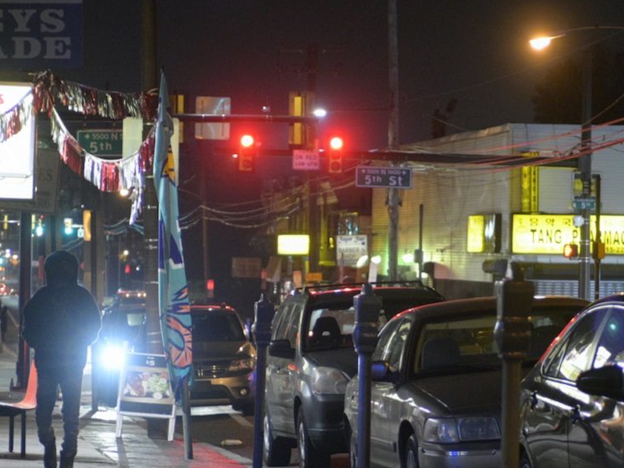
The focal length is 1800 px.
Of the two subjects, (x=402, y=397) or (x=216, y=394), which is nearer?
(x=402, y=397)

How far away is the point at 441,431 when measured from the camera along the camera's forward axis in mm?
13049

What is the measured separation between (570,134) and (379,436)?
48435 mm

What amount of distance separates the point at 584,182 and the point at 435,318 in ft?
95.0

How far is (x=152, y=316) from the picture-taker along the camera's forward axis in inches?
1017

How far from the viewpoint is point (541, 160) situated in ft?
178

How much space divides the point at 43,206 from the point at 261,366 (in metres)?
10.0

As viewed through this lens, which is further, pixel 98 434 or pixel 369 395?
pixel 98 434

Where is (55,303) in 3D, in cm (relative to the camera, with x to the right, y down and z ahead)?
(-215, 58, 1517)

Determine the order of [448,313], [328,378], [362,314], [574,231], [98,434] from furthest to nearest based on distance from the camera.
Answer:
[574,231]
[98,434]
[328,378]
[448,313]
[362,314]

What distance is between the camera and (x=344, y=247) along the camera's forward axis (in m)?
60.0

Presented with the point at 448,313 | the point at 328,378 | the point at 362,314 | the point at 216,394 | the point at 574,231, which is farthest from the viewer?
the point at 574,231

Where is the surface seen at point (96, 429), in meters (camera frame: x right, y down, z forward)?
(-2.80, 2.54, 23.33)

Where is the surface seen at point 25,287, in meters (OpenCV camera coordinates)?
(-4.96, 0.93, 31.36)

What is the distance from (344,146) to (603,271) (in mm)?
24595

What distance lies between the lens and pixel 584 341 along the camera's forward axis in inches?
423

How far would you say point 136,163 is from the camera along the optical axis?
2126 centimetres

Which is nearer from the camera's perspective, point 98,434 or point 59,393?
point 59,393

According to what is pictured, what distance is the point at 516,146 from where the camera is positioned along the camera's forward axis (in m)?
62.3

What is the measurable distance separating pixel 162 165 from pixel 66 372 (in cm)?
499

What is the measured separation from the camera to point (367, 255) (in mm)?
57235

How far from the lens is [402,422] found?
13.8 m

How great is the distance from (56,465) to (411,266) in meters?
54.6
